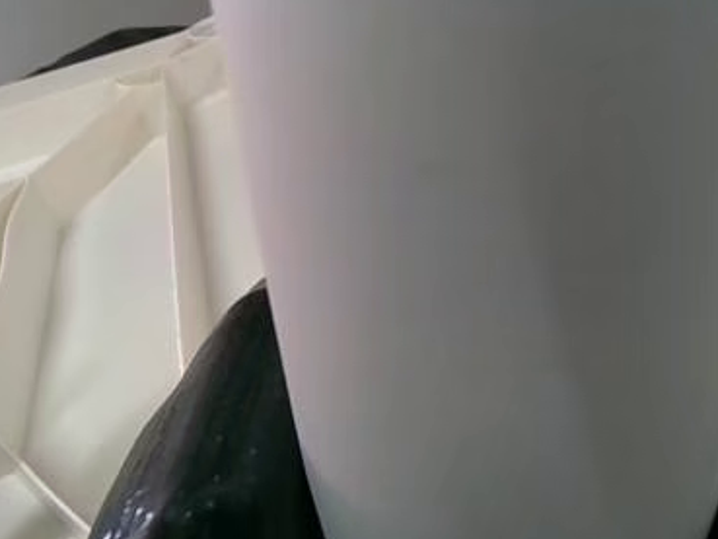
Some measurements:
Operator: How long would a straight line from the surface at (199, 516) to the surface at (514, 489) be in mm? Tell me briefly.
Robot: Around 22 millimetres, point to point.
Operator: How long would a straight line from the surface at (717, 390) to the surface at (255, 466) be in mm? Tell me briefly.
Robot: Around 33 millimetres, point to point.
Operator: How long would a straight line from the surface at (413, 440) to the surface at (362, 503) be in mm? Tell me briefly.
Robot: Around 9 millimetres, point to point.
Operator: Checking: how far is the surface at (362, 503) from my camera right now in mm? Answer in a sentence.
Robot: It's 61 millimetres away.
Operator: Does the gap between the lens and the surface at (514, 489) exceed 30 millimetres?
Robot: yes
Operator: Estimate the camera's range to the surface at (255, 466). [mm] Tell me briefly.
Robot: Maybe 59 millimetres.
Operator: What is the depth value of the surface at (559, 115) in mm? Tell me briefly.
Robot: Roughly 48 millimetres from the viewpoint.
